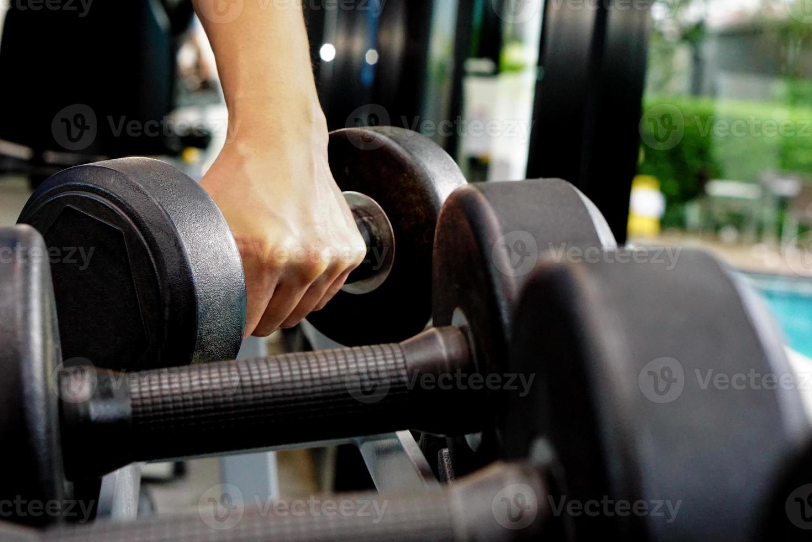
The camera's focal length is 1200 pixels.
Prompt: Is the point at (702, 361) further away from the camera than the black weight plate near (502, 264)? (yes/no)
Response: No

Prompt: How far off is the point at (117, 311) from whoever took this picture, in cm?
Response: 58.8 cm

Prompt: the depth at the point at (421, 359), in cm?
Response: 55.5 cm

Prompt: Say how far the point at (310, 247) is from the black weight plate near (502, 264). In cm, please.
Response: 16.2 cm

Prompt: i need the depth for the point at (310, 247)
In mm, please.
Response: 668 mm

